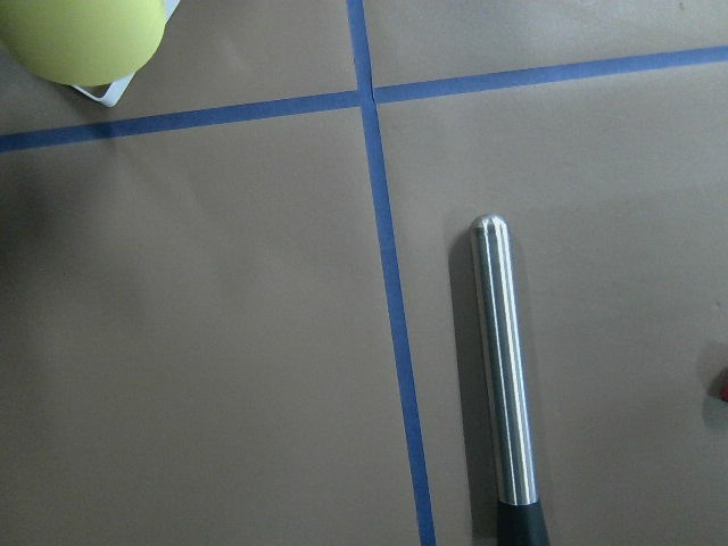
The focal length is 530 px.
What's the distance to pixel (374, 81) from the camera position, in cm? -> 32.3 centimetres.
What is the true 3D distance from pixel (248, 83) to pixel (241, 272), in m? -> 0.114 metres.
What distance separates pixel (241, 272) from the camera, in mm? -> 323 millimetres.
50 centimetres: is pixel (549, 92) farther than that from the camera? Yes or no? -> No.
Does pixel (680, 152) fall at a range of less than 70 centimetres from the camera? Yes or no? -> Yes.
